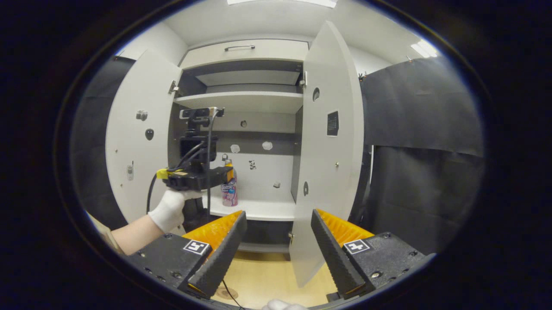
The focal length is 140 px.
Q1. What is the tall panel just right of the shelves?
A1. It is an open white cabinet door.

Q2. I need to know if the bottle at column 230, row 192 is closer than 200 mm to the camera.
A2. No.

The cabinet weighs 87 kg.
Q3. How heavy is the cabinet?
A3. 87 kg

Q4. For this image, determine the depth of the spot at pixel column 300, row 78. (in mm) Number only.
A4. 487

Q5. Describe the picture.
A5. A fisheye view shows an open white cabinet with shelves, a gloved hand holding a black device near a colourful bottle, and two black and orange gripper fingers in front.

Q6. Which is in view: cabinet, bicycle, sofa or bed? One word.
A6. Cabinet

